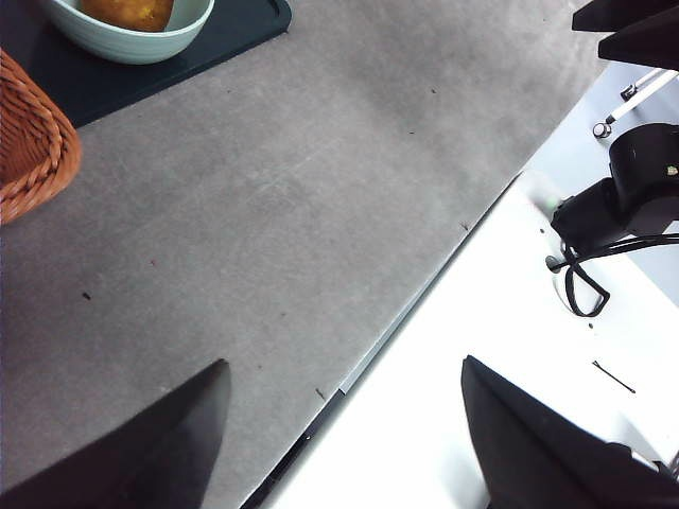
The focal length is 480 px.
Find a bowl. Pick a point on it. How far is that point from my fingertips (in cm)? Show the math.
Where the fingertips would meet: pixel (351, 370), depth: about 12.3 cm
Bowl: pixel (114, 42), depth: about 31.4 cm
Forward = object depth - fingertip depth = 31.4 - 12.3 = 19.1 cm
Right of the fingertips: about -15.2 cm
Down from the fingertips: about -16.8 cm
Distance = sqrt(forward^2 + right^2 + down^2) = sqrt(19.1^2 + (-15.2)^2 + (-16.8)^2) = 29.6 cm
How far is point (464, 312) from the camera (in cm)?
41.3
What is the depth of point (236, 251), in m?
0.340
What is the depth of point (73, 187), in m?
0.307
